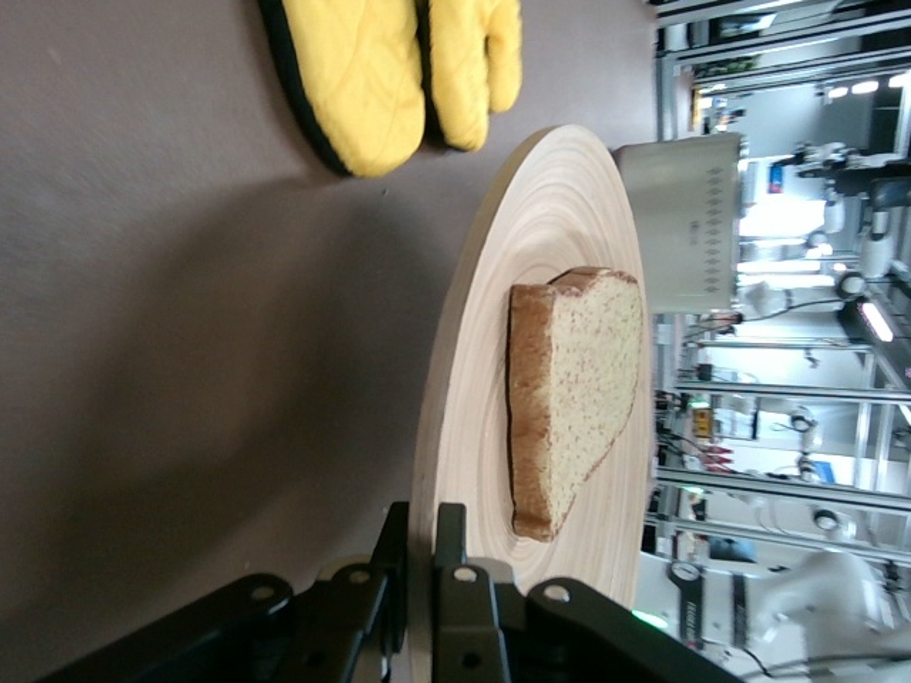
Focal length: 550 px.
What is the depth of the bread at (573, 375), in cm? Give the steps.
Real size ≈ 11.5 cm
Edges: (567, 516), (578, 268)
Apparent size = √((578 - 567)² + (516 - 268)²) = 248 px
Distance from the camera = focal length · real size / apparent size = 550 · 11.5 / 248 = 25.5 cm
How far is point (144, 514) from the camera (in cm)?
16.4
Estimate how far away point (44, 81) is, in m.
0.137
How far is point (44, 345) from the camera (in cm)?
13.8
